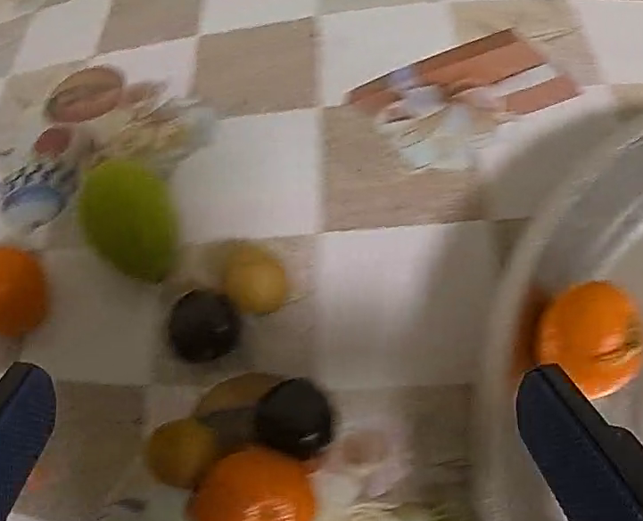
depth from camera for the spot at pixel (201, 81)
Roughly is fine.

25 centimeters

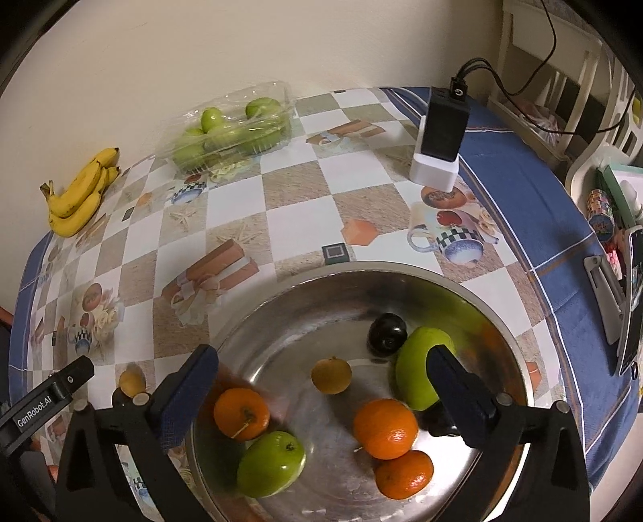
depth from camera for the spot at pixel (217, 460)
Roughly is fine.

12 centimeters

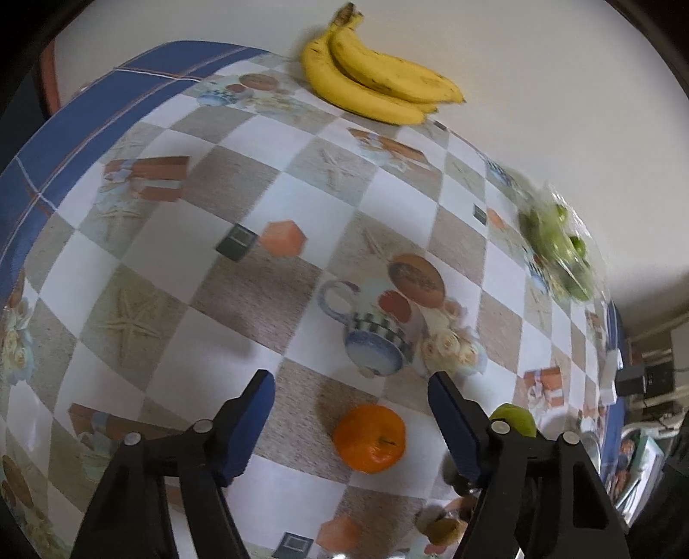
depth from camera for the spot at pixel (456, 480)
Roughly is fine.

15 centimeters

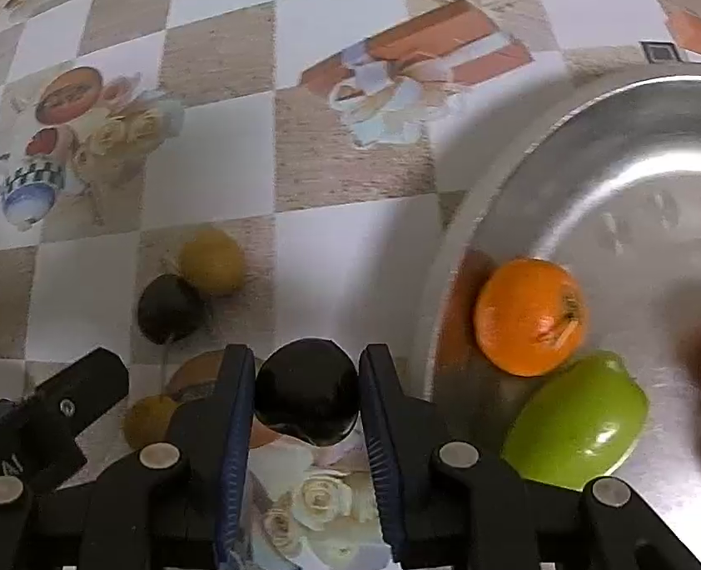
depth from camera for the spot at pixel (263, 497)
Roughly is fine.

18 centimeters

